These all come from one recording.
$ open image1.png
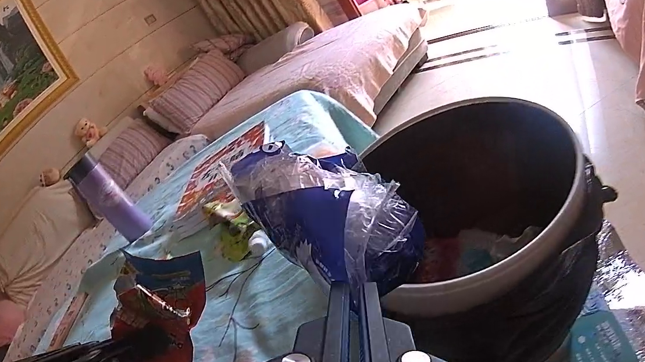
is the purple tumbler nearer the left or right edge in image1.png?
left
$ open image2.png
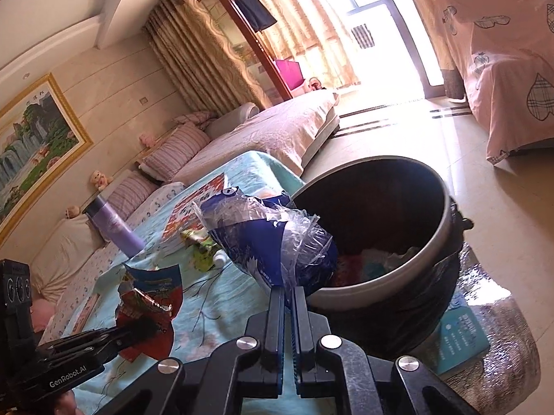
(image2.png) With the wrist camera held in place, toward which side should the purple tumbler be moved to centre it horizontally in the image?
right
